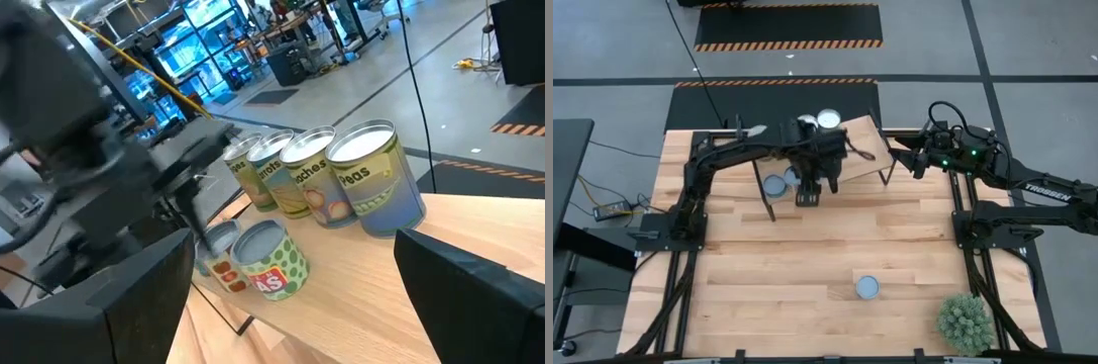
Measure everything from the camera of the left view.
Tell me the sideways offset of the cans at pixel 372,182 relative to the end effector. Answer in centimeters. 8.3 cm right, more or less.
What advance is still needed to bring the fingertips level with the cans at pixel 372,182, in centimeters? Something like 18.0 cm.
